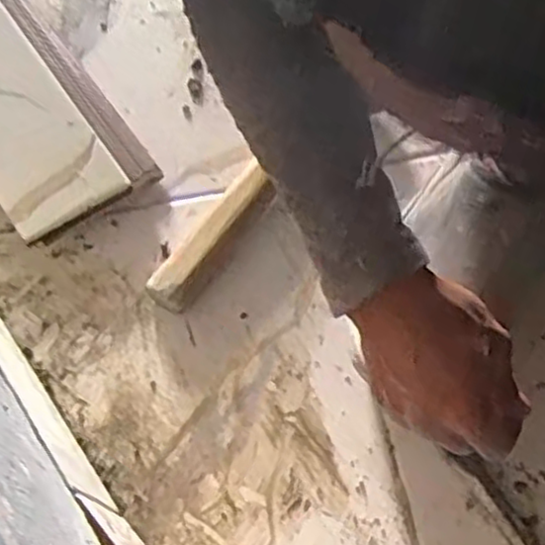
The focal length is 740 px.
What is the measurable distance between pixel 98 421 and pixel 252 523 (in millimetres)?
131

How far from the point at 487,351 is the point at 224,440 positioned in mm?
195

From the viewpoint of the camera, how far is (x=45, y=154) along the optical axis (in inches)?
22.99

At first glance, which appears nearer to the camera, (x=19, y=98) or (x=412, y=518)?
(x=412, y=518)

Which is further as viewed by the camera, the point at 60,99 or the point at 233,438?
the point at 60,99

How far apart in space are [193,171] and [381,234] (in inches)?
9.44

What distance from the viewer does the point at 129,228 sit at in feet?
1.92

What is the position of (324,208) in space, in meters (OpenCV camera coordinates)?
(0.029, -0.034, 0.414)

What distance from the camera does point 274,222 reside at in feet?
1.89

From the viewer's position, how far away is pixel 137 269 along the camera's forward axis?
1.870 feet

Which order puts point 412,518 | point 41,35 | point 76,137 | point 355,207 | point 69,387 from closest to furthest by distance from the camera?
point 355,207 < point 412,518 < point 69,387 < point 76,137 < point 41,35

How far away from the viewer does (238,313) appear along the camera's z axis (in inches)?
21.59

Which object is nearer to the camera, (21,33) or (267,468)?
(267,468)

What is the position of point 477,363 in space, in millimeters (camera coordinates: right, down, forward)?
(113, 50, 401)

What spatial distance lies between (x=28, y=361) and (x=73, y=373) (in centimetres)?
3.3

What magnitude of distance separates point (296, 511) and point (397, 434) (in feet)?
0.29

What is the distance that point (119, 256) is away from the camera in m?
0.58

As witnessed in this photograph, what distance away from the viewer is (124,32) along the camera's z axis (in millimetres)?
678

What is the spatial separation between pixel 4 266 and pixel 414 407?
33.8 cm

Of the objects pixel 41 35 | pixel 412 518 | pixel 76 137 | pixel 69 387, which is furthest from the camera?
pixel 41 35

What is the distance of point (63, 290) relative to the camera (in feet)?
1.85

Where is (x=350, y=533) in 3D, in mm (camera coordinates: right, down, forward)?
(52, 172, 469)

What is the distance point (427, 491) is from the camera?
0.48 metres
